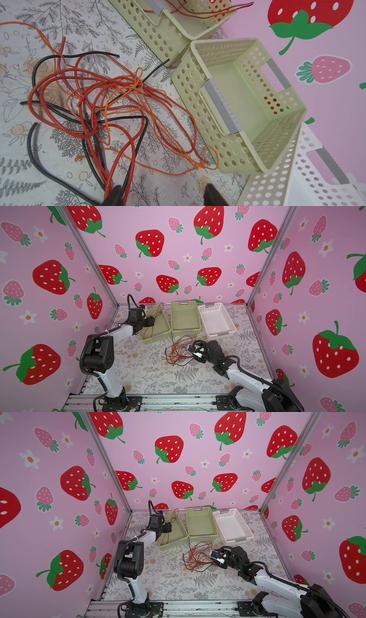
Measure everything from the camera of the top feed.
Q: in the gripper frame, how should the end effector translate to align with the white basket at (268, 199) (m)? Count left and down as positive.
[-0.149, 0.120]
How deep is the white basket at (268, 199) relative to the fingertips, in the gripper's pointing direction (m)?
0.076
